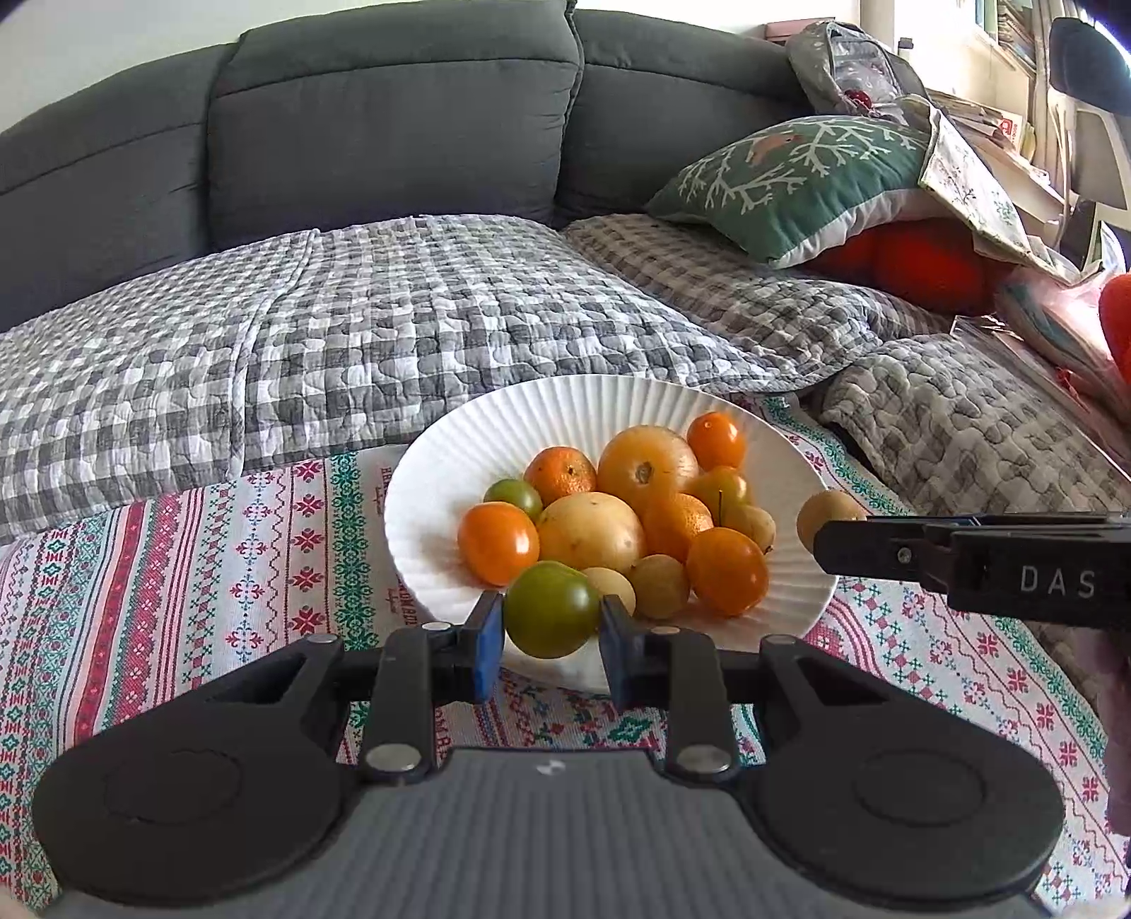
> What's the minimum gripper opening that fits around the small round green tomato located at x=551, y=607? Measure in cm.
Something like 2.8 cm.
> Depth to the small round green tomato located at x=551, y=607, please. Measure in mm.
Around 142 mm.
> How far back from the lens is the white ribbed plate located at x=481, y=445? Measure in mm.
About 283 mm.
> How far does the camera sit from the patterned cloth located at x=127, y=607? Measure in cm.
Maybe 21.1 cm.
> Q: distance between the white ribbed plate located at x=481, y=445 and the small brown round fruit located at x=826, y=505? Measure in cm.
I get 17.9 cm.
